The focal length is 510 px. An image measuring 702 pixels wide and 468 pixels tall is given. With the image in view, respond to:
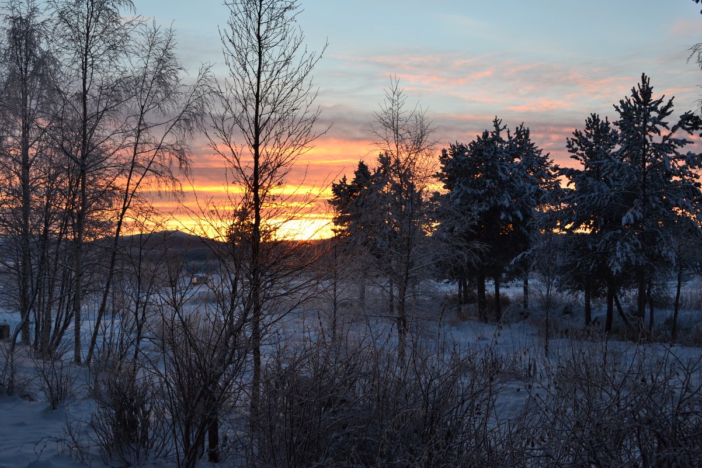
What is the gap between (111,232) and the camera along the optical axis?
14.3 meters

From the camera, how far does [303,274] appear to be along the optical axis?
7.98 metres

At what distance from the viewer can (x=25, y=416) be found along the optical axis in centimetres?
745

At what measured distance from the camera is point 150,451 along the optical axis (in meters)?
6.64

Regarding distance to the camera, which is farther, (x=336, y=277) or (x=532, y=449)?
(x=336, y=277)

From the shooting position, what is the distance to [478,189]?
92.5ft

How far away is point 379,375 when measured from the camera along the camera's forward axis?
519 cm

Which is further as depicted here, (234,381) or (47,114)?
(47,114)

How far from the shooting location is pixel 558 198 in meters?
25.0

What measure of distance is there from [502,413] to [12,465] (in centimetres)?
683

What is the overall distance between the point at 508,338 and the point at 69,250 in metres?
18.8

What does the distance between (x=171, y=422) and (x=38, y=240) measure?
344 inches

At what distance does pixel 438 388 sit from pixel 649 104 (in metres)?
22.5

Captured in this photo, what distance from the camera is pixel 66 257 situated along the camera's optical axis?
13570 mm

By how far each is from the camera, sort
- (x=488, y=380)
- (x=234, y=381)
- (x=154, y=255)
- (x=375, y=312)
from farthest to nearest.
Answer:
(x=375, y=312) → (x=154, y=255) → (x=234, y=381) → (x=488, y=380)

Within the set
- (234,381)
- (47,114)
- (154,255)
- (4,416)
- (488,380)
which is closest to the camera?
(488,380)

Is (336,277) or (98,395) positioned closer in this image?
(98,395)

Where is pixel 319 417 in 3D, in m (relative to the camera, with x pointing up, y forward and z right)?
(-1.78, 4.98, -0.31)

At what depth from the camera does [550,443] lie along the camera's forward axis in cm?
441

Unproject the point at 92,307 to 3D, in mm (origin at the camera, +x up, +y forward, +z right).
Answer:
(-2734, 19109, -9601)

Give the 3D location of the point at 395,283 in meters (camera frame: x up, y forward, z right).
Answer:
(-1.70, 17.62, 1.53)

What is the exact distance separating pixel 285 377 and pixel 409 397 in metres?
1.30

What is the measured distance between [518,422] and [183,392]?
144 inches
